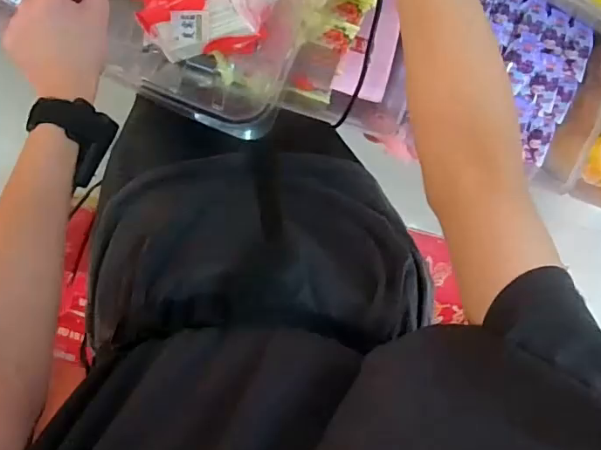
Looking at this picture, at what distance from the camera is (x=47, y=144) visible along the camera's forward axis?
36.6 cm

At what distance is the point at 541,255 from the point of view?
0.32m

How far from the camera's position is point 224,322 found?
39.6 centimetres

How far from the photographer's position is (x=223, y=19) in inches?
18.86

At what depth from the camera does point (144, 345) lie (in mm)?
380

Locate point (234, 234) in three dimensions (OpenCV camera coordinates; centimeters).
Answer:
(-5.8, 0.9, 47.7)

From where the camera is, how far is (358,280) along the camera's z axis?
1.443 ft

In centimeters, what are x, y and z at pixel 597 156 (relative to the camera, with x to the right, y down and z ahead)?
(44.1, -8.3, 70.3)

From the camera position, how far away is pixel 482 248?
0.34 m

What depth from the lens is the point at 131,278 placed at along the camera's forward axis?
0.46 m

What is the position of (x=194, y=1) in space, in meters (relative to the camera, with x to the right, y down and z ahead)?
(-0.101, -0.209, 0.467)

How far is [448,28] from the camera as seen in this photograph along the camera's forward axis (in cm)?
33.1
